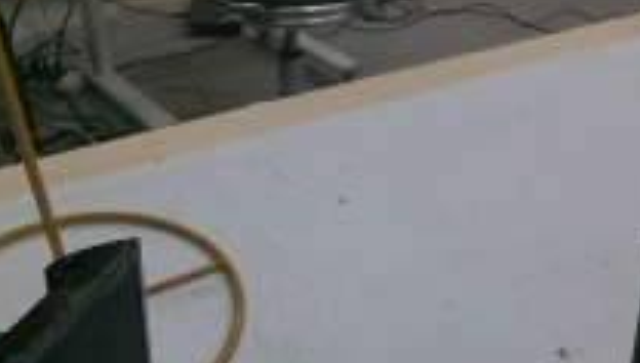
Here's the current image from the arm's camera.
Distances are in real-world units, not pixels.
From the spot at (173, 173), how far is the spot at (232, 7)?
0.801 meters
Which lies at the greater depth: the spot at (232, 7) or the spot at (500, 38)?
The spot at (500, 38)
Give me the depth of the spot at (429, 87).
0.545 meters
What's farther from the viewpoint: the spot at (373, 321) or the spot at (204, 235)?
The spot at (204, 235)
Tell me the distance from the viewpoint to the spot at (173, 173).
0.423 meters
Estimate how far from the lens the spot at (164, 63) is.
2.107 meters
